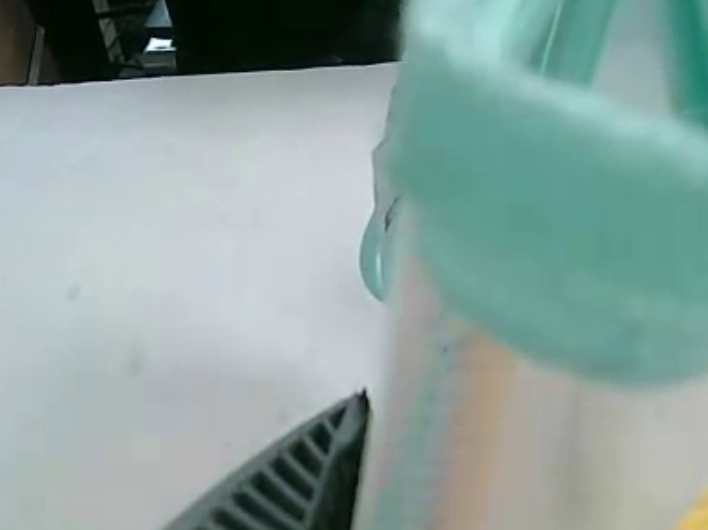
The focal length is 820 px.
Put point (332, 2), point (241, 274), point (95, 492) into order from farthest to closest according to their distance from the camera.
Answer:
point (332, 2) > point (241, 274) > point (95, 492)

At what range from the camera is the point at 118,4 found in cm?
167.9

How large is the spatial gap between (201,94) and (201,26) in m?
0.229

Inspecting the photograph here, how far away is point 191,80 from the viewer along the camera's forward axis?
44.9 centimetres

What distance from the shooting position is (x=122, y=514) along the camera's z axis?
0.264 metres

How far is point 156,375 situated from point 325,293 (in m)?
0.071

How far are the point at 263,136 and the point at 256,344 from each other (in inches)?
5.34

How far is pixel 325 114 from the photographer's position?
1.389 feet

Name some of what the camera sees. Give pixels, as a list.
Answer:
- pouch (640,187)

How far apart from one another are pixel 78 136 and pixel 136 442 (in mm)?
189

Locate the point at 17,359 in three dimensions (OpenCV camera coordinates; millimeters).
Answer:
(-123, 34, 312)

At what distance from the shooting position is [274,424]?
28.5cm

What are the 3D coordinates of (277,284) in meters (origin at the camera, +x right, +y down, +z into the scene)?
(-0.031, 0.008, 0.335)

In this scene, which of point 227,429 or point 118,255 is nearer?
point 227,429

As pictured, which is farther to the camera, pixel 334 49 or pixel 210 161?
pixel 334 49

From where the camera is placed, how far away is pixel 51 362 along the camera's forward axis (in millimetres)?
310

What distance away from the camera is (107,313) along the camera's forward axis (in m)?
0.327

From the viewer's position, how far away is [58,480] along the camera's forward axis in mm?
274
